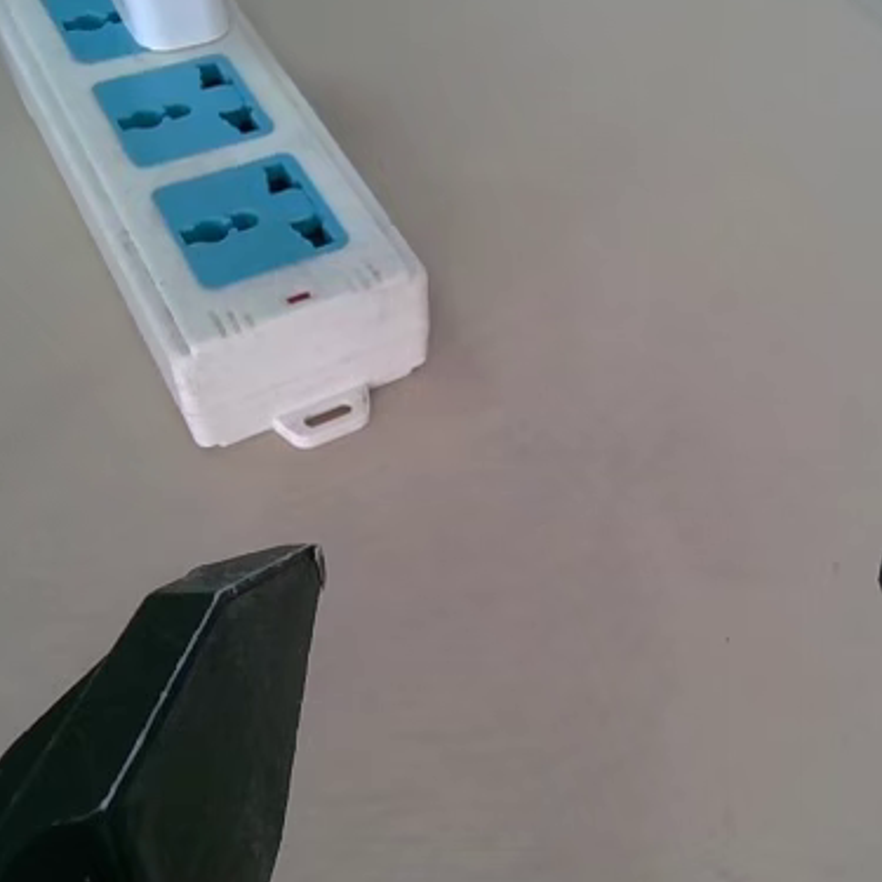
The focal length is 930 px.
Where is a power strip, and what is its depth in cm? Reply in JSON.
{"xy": [271, 285], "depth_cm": 19.7}
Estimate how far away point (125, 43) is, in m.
0.230
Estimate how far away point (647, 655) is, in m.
0.200
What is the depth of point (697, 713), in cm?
19.4
